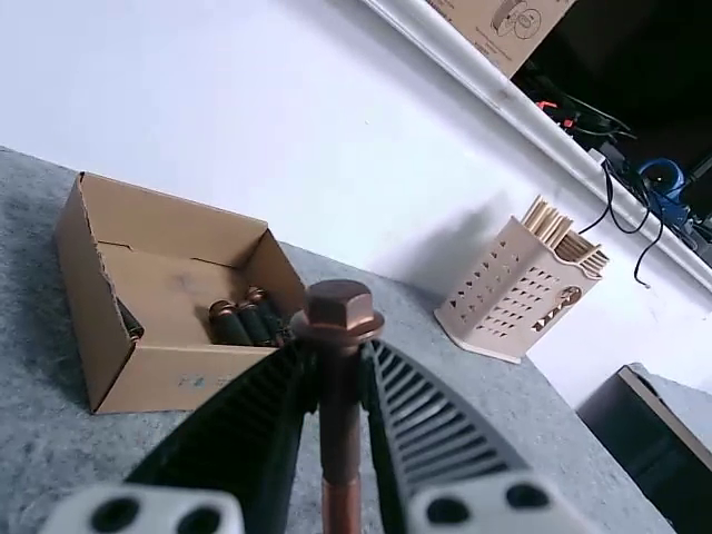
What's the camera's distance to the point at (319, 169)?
20.3in.
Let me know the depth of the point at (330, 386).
4.4in.
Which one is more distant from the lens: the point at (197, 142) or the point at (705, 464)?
The point at (705, 464).
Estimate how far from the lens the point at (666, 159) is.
34.2in.
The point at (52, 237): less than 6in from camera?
No.
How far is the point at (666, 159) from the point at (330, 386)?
37.6in.
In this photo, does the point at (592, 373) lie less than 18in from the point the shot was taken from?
No.
